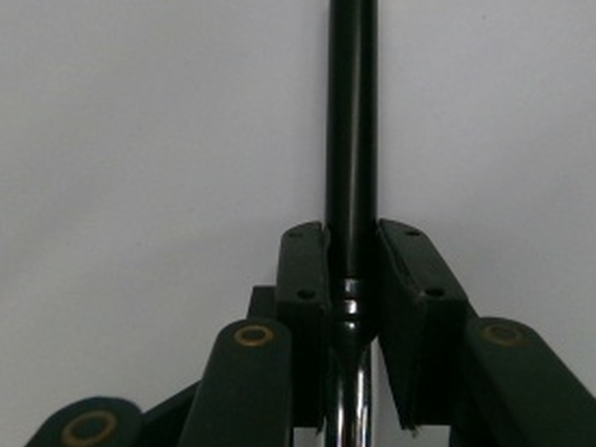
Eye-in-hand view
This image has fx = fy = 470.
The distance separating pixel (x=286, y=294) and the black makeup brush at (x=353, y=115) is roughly 4.0cm.
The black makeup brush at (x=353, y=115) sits 9.3cm from the camera.
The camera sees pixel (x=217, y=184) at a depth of 11.5cm.
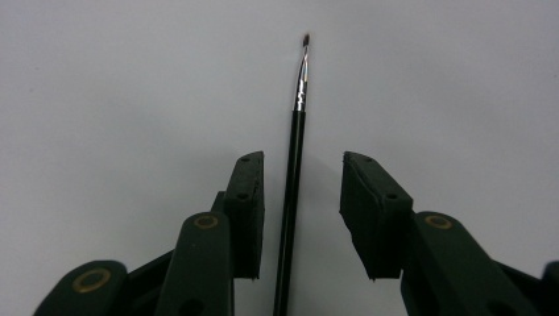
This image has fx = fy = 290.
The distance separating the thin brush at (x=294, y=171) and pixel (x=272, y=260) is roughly 4.1cm.
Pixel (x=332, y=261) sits 12.9cm from the camera.
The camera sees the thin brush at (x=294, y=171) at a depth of 12.9cm.
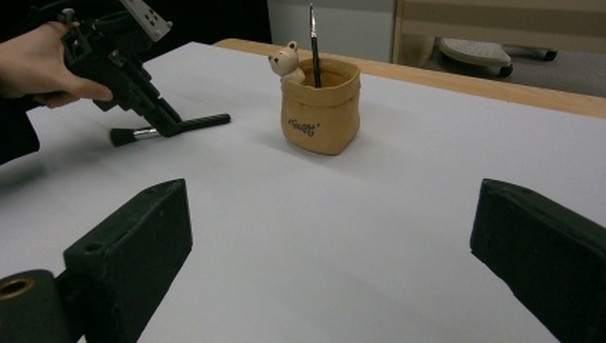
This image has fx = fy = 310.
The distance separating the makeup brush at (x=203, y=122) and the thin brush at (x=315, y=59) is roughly 16.3cm.
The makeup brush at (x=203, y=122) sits 39.0cm from the camera.
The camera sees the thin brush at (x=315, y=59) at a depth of 32.1cm.
